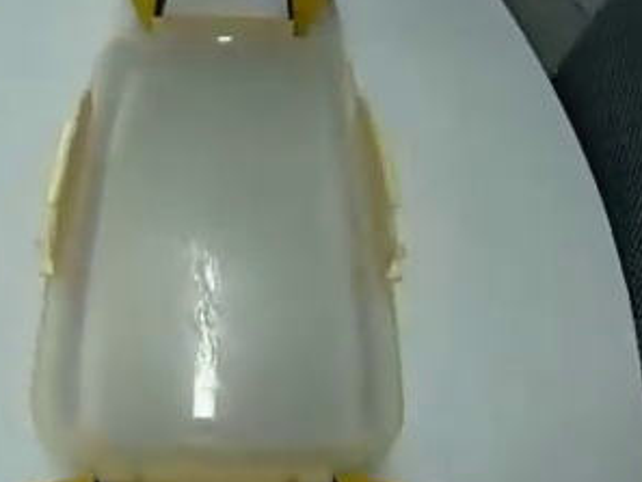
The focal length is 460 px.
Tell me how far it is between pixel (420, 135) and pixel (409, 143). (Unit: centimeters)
0.8cm
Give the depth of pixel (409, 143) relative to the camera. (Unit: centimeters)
18.3cm
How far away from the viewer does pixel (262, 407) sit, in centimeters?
11.6cm
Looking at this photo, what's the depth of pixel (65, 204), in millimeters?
129mm
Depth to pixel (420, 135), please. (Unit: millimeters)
187mm
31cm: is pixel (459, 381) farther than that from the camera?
No
